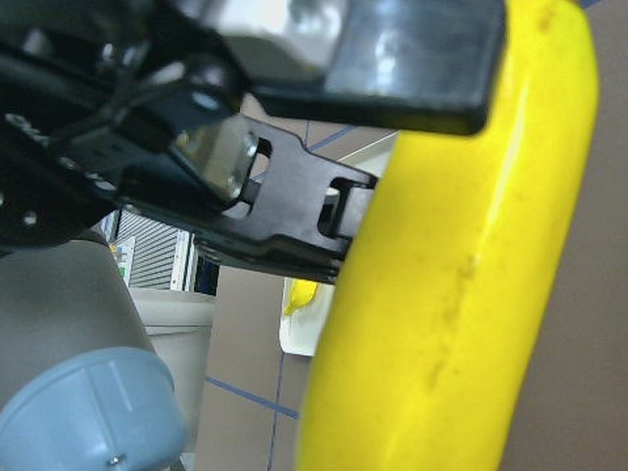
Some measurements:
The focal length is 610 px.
The camera is separated from the spot at (234,25) by ten centimetres.
Seen from the camera, of the spot at (223,413) and the spot at (273,408) the further one is the spot at (223,413).
The camera sees the spot at (542,272) at a depth of twelve centimetres.
The spot at (458,226) has a depth from the camera of eleven centimetres.
Looking through the camera, the spot at (171,41) is about eleven centimetres away.
Between the spot at (171,41) and the spot at (273,408), the distance is eighty-seven centimetres.
The scene depth at the spot at (164,17) is ten centimetres.
